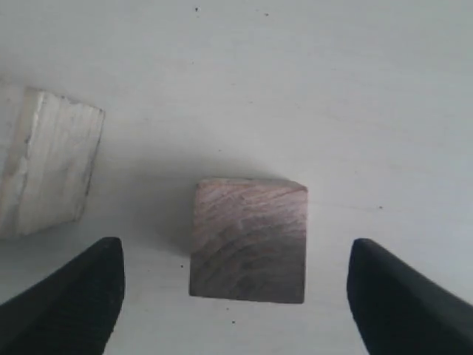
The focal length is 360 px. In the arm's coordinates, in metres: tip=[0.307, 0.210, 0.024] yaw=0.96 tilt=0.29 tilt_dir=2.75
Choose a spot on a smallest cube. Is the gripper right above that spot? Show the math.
Smallest cube: pixel (249, 239)
Where the gripper would land: (240, 266)
Offset right in the picture ≈ 0.003 m
Offset up in the picture ≈ 0.010 m
Picture right, in the arm's axes = (cos(yaw), sin(yaw)) = (cos(0.96), sin(0.96)) = (0.574, 0.819)
Picture up, in the arm's axes = (-sin(yaw), cos(yaw)) = (-0.819, 0.574)
Move = offset right × picture right + offset up × picture up = 0.003 × (0.574, 0.819) + 0.010 × (-0.819, 0.574) = (-0.006, 0.008) m
Goal = tip + move = (0.307, 0.210) + (-0.006, 0.008) = (0.301, 0.218) m
Distance to move = √((-0.006)² + 0.008²) = 0.010 m
Lined up (within 0.02 m)? 0.010 < 0.02, so yes
